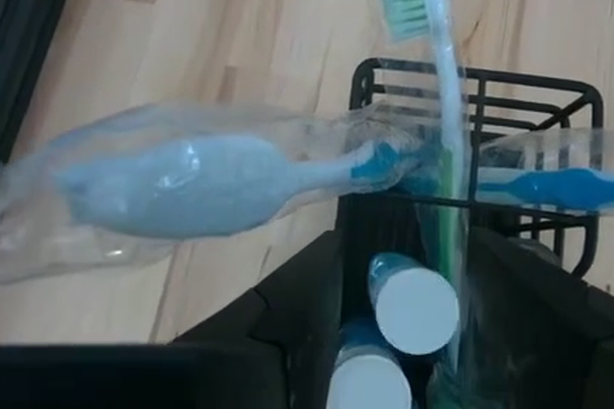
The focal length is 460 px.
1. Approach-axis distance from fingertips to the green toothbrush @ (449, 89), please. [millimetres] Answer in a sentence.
Measured along the approach axis, the fingertips are short of the green toothbrush @ (449, 89) by 33 mm.
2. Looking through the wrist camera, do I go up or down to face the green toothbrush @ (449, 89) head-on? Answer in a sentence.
Aiming the end effector at the green toothbrush @ (449, 89) requires, in the camera image, a move up.
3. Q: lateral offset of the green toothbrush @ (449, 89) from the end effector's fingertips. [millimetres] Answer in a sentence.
The horizontal offset in the image from the tool tip to the green toothbrush @ (449, 89) is 13 mm to the right.
